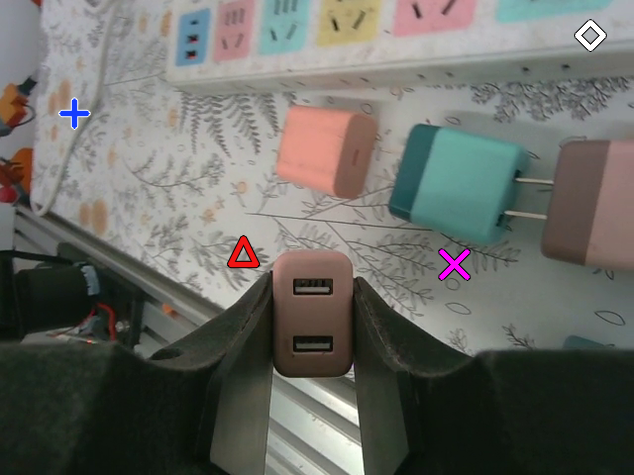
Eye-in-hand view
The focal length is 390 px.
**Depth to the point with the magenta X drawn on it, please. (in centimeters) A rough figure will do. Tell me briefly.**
About 18 centimeters.

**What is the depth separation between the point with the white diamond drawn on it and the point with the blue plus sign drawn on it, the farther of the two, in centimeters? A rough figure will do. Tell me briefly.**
Roughly 33 centimeters farther from the camera.

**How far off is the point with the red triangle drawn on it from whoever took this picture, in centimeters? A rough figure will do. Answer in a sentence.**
The point with the red triangle drawn on it sits about 27 centimeters away.

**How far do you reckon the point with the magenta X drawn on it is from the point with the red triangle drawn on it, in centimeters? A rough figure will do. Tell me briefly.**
~15 centimeters

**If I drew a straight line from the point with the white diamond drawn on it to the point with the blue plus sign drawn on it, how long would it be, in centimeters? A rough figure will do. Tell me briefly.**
51 centimeters or so.

